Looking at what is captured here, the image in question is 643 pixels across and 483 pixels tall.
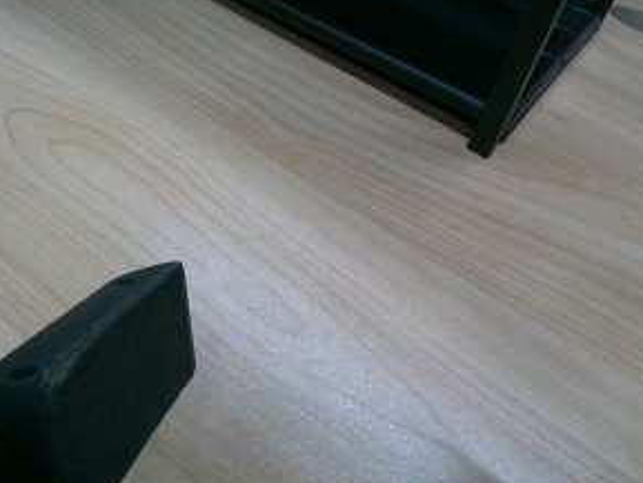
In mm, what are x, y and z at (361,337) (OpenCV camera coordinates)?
(18, 42, 210)

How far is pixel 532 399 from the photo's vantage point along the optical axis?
0.650ft

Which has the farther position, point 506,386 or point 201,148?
point 201,148

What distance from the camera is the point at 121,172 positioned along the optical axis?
0.843 ft

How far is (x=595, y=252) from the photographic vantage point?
0.861 feet

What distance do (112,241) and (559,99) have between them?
0.341m

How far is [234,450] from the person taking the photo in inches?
6.84

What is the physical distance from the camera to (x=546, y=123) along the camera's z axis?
13.60 inches

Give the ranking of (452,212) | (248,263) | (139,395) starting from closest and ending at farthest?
(139,395) < (248,263) < (452,212)

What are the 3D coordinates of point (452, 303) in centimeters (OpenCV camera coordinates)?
(6.3, 3.0, 22.7)

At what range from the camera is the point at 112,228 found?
0.233m

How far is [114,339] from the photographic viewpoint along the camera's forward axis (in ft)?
0.237

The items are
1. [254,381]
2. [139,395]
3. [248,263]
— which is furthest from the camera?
[248,263]

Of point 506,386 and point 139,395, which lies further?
point 506,386

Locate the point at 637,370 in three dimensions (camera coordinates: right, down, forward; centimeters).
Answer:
(15.1, 6.2, 21.3)

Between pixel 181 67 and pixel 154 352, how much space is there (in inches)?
11.07

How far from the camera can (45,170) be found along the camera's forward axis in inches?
9.90

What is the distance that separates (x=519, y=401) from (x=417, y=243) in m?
0.092

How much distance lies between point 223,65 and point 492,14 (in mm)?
246

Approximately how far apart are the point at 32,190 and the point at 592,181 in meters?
0.323

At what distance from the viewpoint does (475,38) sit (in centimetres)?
37.4

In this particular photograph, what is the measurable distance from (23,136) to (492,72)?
0.963 feet

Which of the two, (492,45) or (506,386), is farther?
(492,45)
